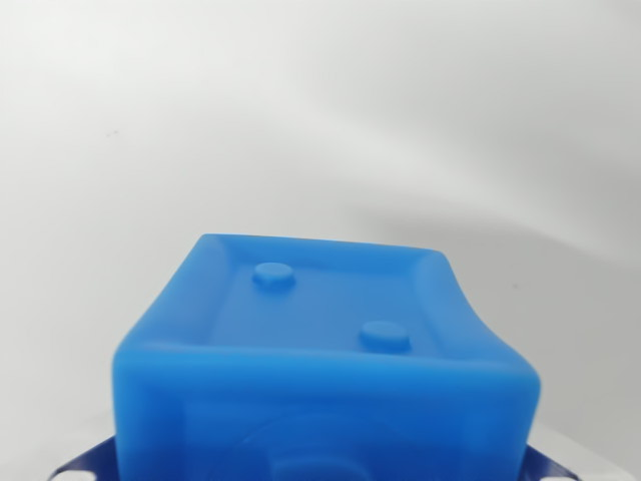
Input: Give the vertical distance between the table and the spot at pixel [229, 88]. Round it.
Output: The spot at pixel [229, 88] is 0 centimetres above the table.
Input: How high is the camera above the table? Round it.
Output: The camera is 17 centimetres above the table.
